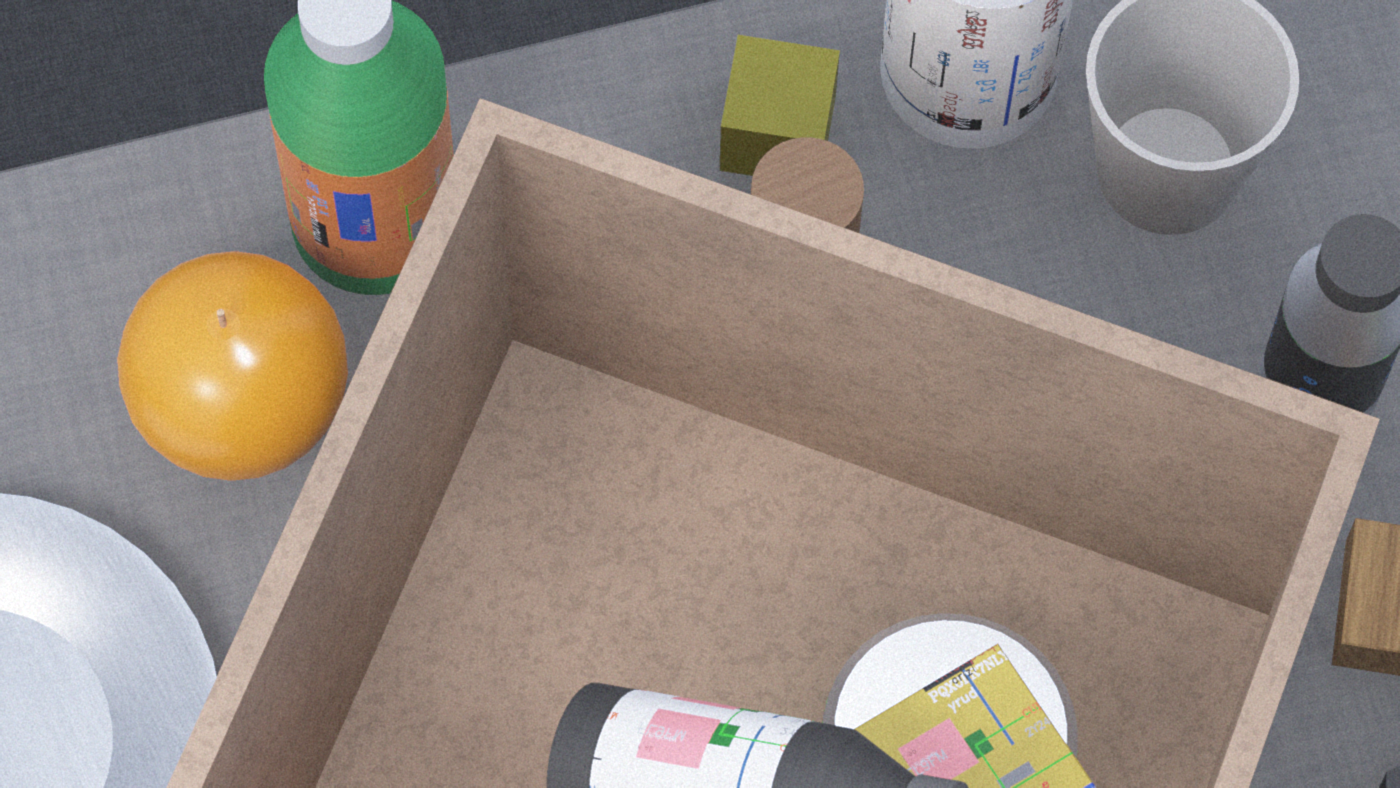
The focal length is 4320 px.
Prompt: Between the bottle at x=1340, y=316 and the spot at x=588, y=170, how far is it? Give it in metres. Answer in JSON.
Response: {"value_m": 0.26}

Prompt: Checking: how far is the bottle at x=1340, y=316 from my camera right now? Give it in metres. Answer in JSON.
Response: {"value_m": 1.43}

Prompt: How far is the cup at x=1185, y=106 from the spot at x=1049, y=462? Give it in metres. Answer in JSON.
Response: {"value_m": 0.18}

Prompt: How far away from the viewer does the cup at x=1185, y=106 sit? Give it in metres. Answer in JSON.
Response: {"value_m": 1.55}

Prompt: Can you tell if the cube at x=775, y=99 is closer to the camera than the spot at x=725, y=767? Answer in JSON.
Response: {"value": false}

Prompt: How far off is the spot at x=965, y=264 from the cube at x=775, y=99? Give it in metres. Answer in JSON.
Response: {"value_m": 0.09}

